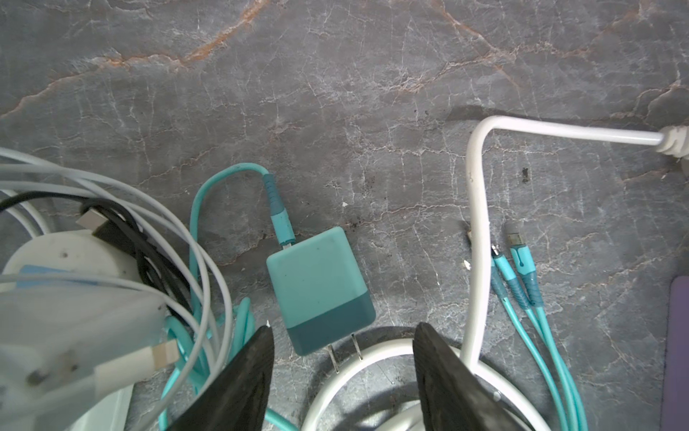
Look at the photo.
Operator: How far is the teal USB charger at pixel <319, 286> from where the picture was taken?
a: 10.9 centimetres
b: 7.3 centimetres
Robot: a: 10.9 centimetres
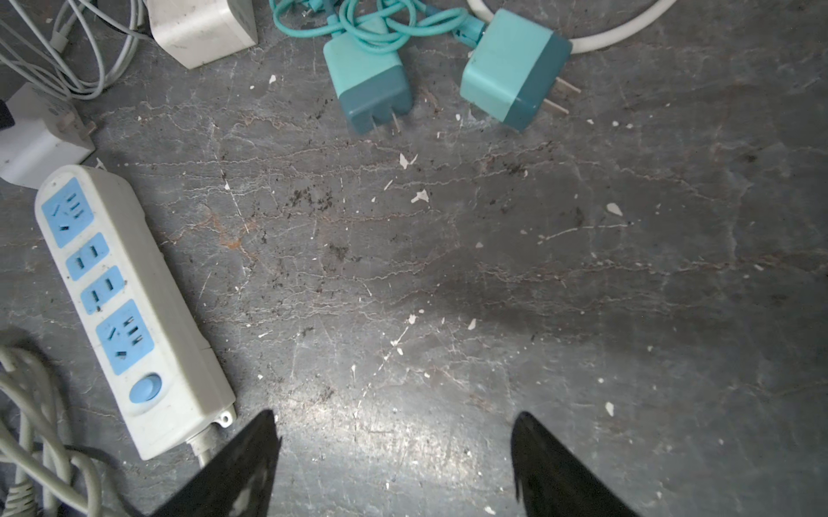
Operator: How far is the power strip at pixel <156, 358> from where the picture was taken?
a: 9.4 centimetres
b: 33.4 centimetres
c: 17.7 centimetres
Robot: c: 17.7 centimetres
